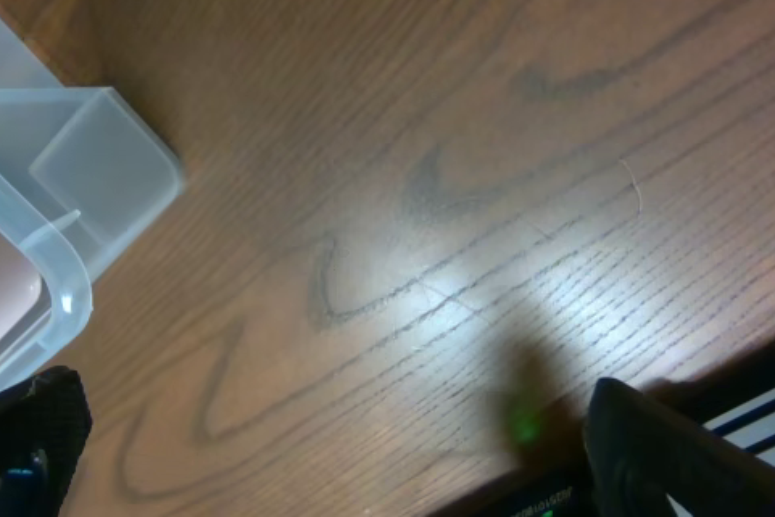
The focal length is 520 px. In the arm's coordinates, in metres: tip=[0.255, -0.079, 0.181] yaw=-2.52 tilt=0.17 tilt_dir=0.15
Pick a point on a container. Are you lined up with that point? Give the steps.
Container: at (52, 160)
Going straight down, the gripper lands at: (385, 166)
Error right in the image ≈ -0.193 m
Error up in the image ≈ -0.005 m
Image right, in the arm's axes = (cos(yaw), sin(yaw)) = (cos(-2.52), sin(-2.52)) = (-0.813, -0.582)
Image up, in the arm's axes = (-sin(yaw), cos(yaw)) = (0.582, -0.813)
Move = error right * image right + error up * image up = -0.193 * (-0.813, -0.582) + (-0.005) * (0.582, -0.813) = (0.154, 0.116) m
Target = tip + move = (0.255, -0.079) + (0.154, 0.116) = (0.409, 0.037) m
Distance to move = sqrt(0.154^2 + 0.116^2) = 0.193 m
Lined up (within 0.02 m)? 0.193 >= 0.02, so no
